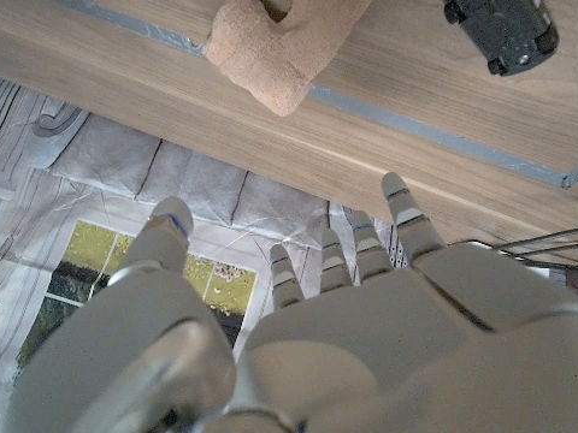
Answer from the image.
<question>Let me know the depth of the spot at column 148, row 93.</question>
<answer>Its depth is about 0.389 m.</answer>
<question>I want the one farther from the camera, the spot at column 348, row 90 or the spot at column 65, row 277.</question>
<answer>The spot at column 65, row 277, by depth.</answer>
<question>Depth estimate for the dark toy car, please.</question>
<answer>Somewhere near 0.146 m.</answer>
